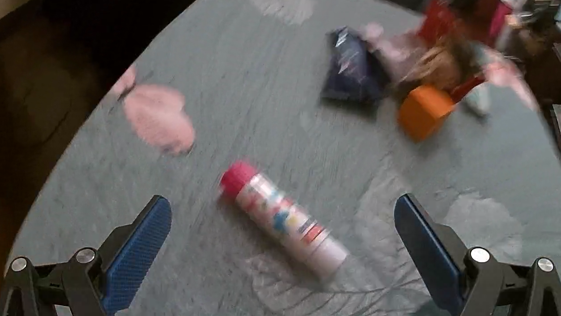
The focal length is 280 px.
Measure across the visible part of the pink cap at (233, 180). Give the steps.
Real span ≈ 2.3 cm
Opposite edges: (224, 191), (249, 164)
Apparent span = √((249 − 224)² + (191 − 164)²) = 37 px
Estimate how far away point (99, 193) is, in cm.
15.1
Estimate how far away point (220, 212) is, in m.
0.161
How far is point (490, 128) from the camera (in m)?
0.254
